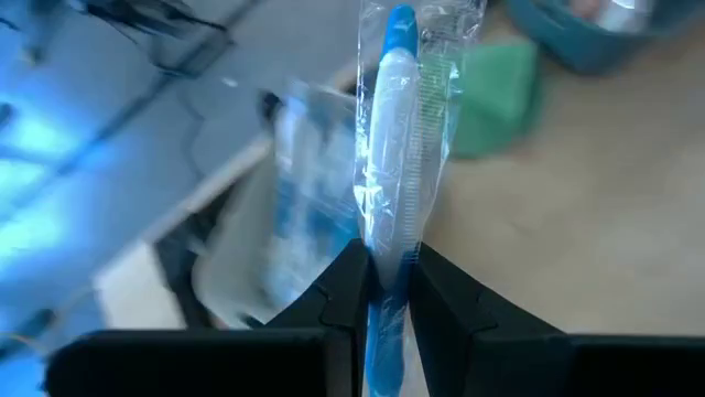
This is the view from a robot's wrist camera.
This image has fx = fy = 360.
Operator: What depth does the camera see the folded green cloth at pixel (496, 93) at? No need to be exact. Write numbers in words.
Robot: thirty-one centimetres
Operator: What distance is the surface at (66, 100) from the camera at? No need to be exact. Write numbers in words.
Robot: one hundred ninety-three centimetres
Operator: Give the depth of the pale rounded plastic bin at pixel (237, 277) relative to the camera. No need to be exact. Write numbers in words.
Robot: thirty-one centimetres
Operator: distance camera the surface at (273, 172)
No need to be exact. Write numbers in words.
Robot: thirty centimetres
Operator: Guess how far the surface at (455, 25) is from the lens. No need to be exact. Write numbers in words.
Robot: ten centimetres
Operator: Tell me which of the surface at (380, 99) and the surface at (45, 107) sits nearer to the lens.
Robot: the surface at (380, 99)
